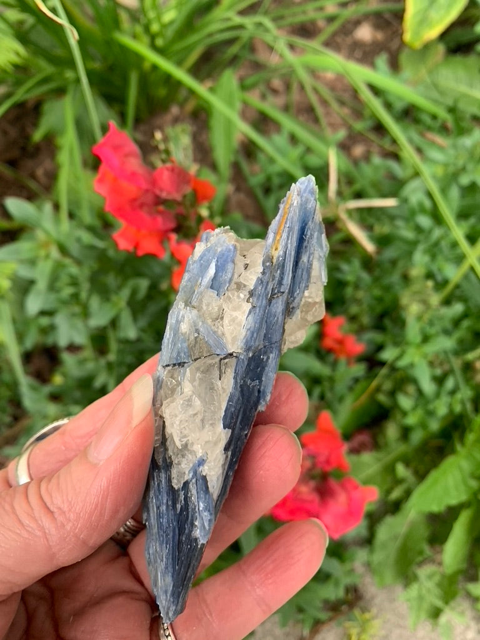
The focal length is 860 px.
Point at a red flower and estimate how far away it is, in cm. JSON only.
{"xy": [148, 199], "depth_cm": 37.9}
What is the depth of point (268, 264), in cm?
29.8
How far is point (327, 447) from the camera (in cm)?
40.5
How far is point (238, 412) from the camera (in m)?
0.31
